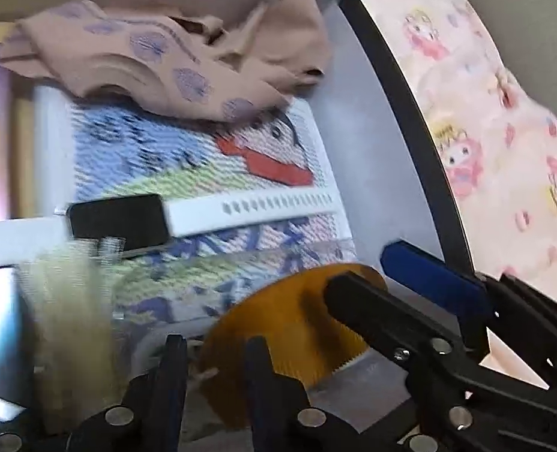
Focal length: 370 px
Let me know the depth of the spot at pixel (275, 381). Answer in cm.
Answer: 9.0
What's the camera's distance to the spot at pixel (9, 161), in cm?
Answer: 11.2
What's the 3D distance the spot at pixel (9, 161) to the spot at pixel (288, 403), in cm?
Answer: 12.9
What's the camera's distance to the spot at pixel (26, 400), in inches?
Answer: 3.6
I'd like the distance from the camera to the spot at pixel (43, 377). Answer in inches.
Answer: 3.9
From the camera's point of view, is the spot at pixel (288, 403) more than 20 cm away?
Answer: No.
